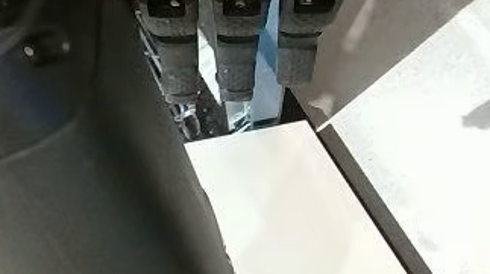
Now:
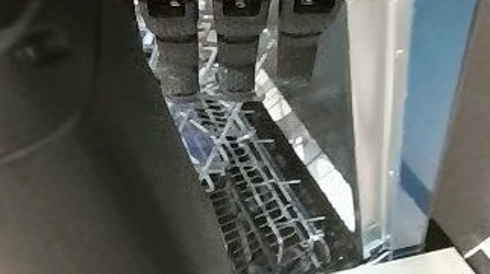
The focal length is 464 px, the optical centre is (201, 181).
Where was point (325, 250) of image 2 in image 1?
[196, 124]
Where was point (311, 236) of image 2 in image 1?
[184, 112]
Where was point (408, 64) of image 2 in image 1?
out of view
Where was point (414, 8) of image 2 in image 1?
out of view
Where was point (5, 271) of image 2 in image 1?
on the gripper
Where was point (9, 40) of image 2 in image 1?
on the gripper
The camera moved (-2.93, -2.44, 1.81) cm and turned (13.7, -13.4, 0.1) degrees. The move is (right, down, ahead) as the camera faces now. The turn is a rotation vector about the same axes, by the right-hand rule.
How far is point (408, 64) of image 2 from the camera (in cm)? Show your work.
Same point in image 1: out of view, so can't triangulate
Estimated depth ≈ 36.6 cm
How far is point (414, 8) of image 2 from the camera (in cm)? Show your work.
Same point in image 1: out of view, so can't triangulate
Estimated depth ≈ 32.0 cm
